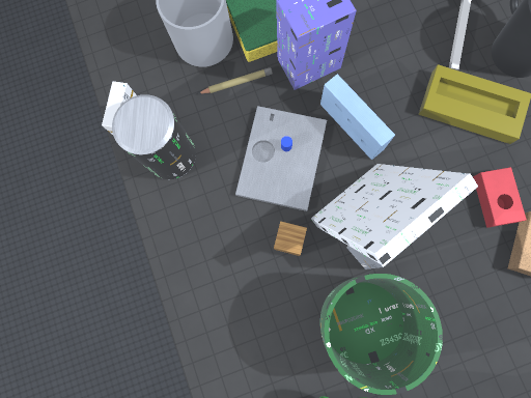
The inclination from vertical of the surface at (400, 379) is 1°.
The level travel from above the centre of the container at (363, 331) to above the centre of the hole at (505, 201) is 9 inches.
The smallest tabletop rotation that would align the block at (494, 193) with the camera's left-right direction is 80°.
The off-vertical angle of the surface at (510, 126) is 90°.
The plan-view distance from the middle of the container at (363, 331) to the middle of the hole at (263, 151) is 10 inches.
